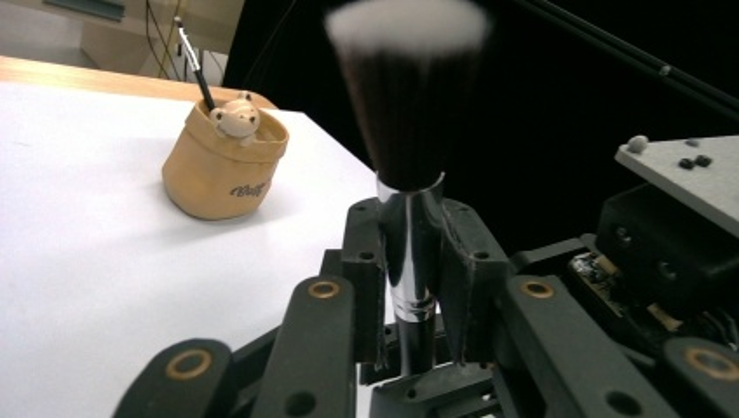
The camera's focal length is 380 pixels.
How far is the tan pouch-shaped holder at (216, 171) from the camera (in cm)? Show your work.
True size ≈ 7.5 cm
Edges: (178, 140), (269, 183)
Size in the image = √((269 − 178)² + (183 − 140)²) = 101 px
Distance from the camera = focal length × true size ÷ size in the image = 380 × 7.5 ÷ 101 = 28.2 cm
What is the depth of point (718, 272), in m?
0.12
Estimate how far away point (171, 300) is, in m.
0.23
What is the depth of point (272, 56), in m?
1.36
